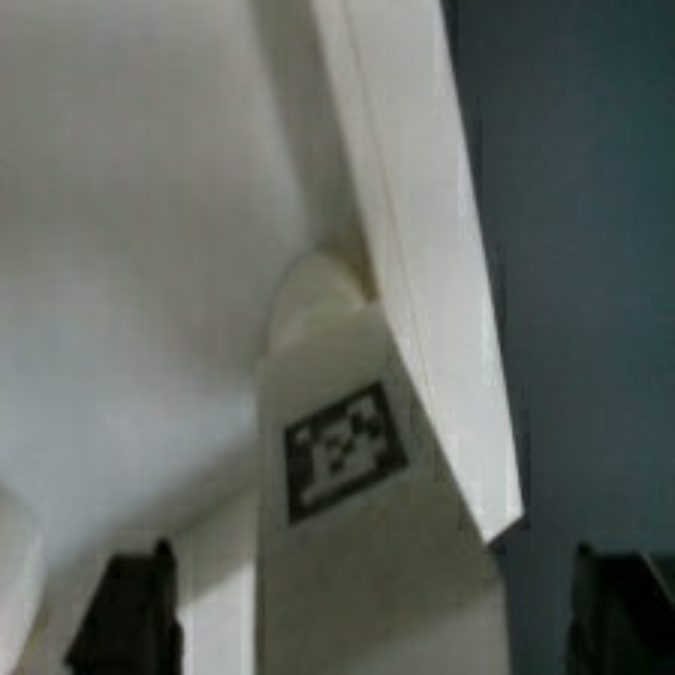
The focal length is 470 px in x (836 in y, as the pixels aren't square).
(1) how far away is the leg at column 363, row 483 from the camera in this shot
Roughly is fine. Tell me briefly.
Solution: 8 centimetres, roughly.
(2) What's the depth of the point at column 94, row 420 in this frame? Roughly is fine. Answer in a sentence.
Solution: Its depth is about 15 centimetres.
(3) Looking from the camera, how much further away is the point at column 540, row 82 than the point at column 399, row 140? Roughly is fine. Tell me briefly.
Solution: About 3 centimetres further away.
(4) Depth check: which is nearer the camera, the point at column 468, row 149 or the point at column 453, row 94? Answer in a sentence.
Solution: The point at column 453, row 94 is closest.
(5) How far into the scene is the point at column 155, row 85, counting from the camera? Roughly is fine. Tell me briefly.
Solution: About 13 centimetres from the camera.
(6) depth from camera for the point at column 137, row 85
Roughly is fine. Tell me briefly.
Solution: 13 centimetres from the camera.
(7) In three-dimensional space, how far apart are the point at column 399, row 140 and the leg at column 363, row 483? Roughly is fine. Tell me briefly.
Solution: 6 centimetres
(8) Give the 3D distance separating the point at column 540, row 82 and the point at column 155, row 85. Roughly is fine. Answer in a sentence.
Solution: It's about 11 centimetres.
